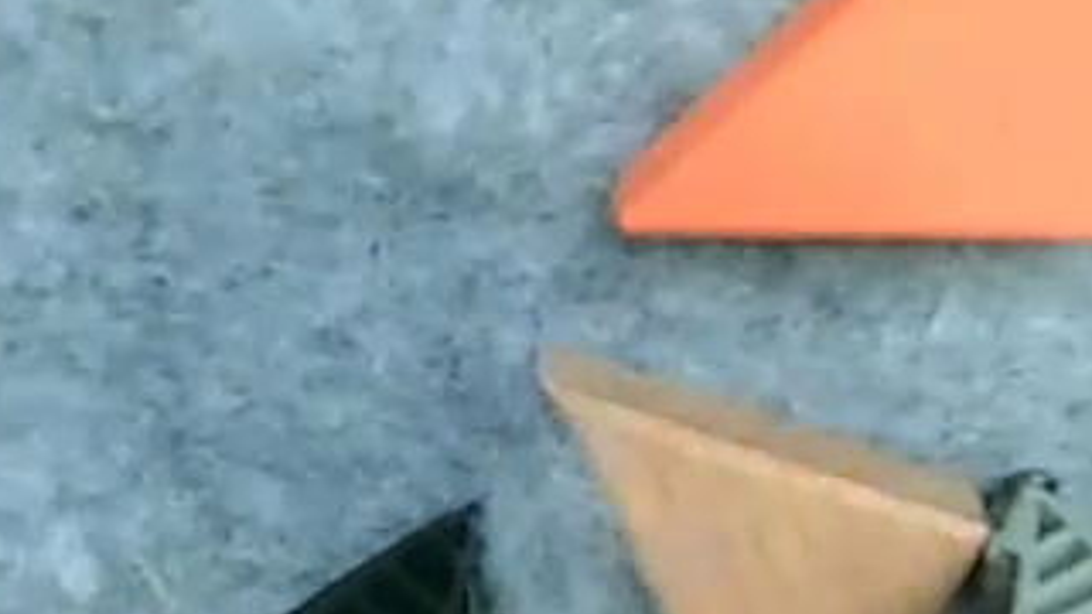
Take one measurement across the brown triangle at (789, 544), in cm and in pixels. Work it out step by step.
Physical span ≈ 2.3 cm
Opposite edges: (659, 610), (937, 471)
Span in pixels = √((937 − 659)² + (610 − 471)²) = 311 px
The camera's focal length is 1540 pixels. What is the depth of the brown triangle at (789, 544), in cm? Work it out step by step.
Depth = focal length × physical span / span in pixels = 1540 × 2.3 / 311 = 11.4 cm
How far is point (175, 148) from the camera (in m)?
0.103
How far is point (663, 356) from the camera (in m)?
0.110
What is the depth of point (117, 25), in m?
0.099
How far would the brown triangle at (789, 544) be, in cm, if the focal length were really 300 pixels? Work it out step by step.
Depth = focal length × physical span / span in pixels = 300 × 2.3 / 311 = 2.2 cm
